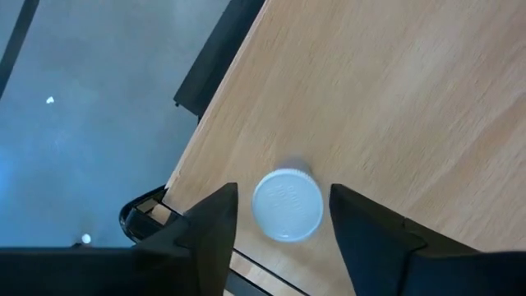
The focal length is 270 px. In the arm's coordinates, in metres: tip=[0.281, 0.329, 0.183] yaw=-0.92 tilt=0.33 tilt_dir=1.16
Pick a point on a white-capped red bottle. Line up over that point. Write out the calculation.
White-capped red bottle: pixel (287, 204)
Where the gripper would land: (289, 196)
Offset right in the image ≈ 0.000 m
Offset up in the image ≈ 0.001 m
Image right, in the arm's axes = (cos(yaw), sin(yaw)) = (cos(-0.92), sin(-0.92)) = (0.606, -0.796)
Image up, in the arm's axes = (-sin(yaw), cos(yaw)) = (0.796, 0.606)
Move = offset right × image right + offset up × image up = 0.000 × (0.606, -0.796) + 0.001 × (0.796, 0.606) = (0.001, 0.001) m
Goal = tip + move = (0.281, 0.329) + (0.001, 0.001) = (0.282, 0.330) m
Distance to move = √(0.001² + 0.001²) = 0.001 m
Lined up before moving (within 0.02 m)? 0.001 < 0.02, so yes
